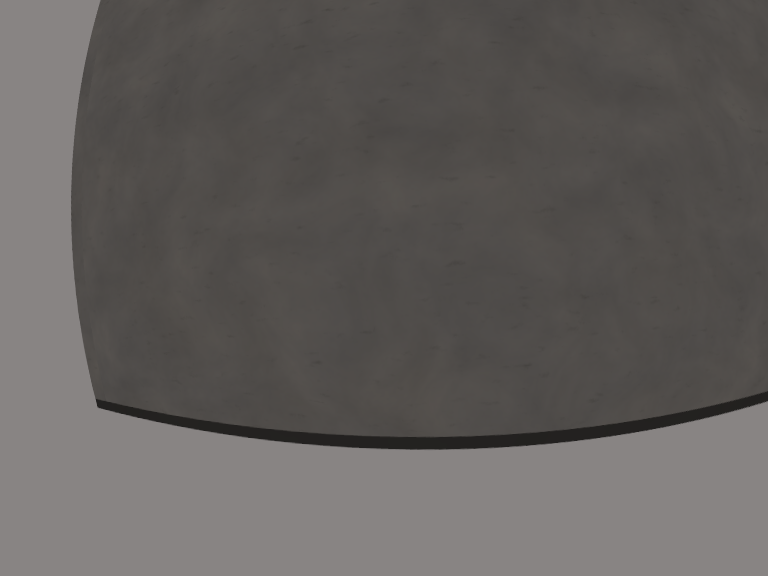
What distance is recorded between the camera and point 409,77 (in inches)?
40.11

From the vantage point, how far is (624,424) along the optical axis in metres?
1.028

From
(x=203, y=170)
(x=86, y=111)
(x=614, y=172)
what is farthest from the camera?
(x=86, y=111)

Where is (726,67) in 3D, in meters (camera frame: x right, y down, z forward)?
(1.303, -0.839, 0.797)

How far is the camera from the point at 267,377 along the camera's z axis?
1209mm

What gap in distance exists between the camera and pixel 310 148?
1.094m

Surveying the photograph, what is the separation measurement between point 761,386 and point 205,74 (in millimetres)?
2511

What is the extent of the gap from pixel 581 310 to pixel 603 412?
14.51 inches

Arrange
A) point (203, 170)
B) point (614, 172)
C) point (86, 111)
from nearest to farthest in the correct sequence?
point (614, 172), point (203, 170), point (86, 111)

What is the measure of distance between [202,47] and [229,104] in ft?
1.087

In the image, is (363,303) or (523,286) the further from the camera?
(363,303)

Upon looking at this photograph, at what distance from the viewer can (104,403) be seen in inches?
54.99

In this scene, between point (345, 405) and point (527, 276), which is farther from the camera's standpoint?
point (345, 405)

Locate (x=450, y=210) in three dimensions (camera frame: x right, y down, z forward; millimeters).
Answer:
(193, -225, 1050)

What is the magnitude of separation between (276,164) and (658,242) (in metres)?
1.253

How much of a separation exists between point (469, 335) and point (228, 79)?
120.8 cm

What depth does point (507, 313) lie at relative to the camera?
105.7 centimetres

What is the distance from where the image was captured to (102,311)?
1325mm

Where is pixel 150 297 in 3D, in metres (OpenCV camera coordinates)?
(-0.917, 0.037, 1.262)

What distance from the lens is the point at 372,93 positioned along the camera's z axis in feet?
3.422

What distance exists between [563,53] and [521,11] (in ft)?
0.659

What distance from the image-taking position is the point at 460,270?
3.496 ft

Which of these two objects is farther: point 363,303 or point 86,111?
point 86,111
